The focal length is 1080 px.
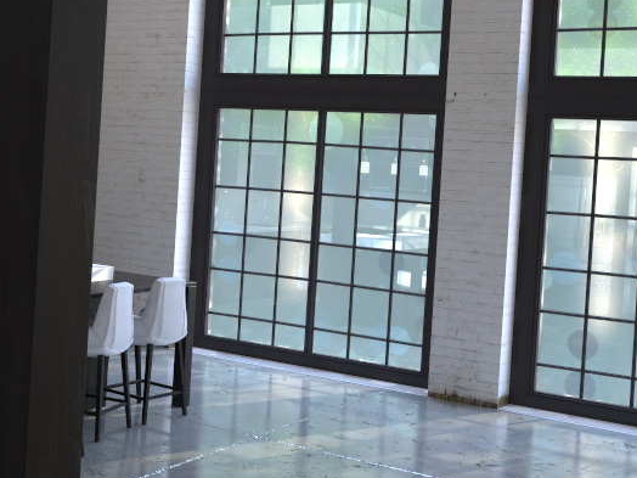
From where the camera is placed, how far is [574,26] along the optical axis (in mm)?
8271

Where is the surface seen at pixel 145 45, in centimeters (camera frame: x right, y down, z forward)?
(-159, -178, 975)

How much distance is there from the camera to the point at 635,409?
8137mm

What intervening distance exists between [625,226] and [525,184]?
777mm

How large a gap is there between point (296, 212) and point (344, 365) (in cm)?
137

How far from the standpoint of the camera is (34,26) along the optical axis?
6.28 ft

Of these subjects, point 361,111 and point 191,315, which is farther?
point 361,111

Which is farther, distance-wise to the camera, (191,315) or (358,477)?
(191,315)

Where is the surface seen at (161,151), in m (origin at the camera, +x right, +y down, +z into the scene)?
(-1.43, -0.79, 9.71)

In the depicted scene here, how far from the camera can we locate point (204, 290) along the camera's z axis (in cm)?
984

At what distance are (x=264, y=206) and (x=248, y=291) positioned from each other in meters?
0.78

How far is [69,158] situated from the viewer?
198 centimetres

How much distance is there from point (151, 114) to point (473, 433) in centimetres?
418

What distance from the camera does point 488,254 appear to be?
8318 mm

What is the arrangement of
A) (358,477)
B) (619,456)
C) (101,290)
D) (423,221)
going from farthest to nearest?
1. (423,221)
2. (619,456)
3. (101,290)
4. (358,477)

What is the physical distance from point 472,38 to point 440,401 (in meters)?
2.77

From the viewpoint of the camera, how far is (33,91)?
6.30 ft

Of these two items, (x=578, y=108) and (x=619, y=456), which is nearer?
(x=619, y=456)

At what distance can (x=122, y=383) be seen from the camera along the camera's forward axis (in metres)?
7.34

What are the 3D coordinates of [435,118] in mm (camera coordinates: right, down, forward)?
(941, -976, 8810)

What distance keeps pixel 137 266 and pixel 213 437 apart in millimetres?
3350

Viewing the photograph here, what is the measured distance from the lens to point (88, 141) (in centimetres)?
202

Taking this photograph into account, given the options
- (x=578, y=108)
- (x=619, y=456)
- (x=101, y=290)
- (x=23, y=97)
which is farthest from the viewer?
(x=578, y=108)
